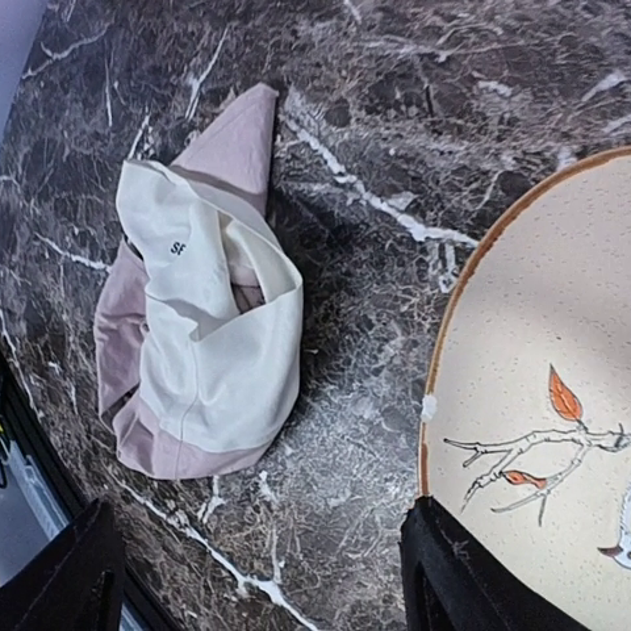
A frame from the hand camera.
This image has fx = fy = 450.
### Which way must the camera pan, right or left, for the plate near (556,446) to leave the frame without ever passing the middle?
Left.

### If this photo were placed immediately to the left of another photo, would the plate near (556,446) be closer to the join than to this photo's outer edge?
Yes.

